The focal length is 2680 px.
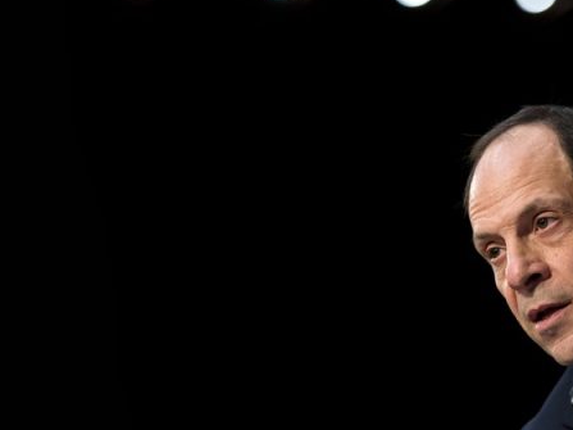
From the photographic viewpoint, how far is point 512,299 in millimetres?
4713

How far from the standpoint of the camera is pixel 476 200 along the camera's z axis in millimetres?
4928

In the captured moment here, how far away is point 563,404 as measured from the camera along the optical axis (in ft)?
15.7

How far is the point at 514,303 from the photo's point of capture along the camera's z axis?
4705 millimetres

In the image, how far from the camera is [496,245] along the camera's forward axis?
4.85 meters

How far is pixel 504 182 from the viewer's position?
4821mm
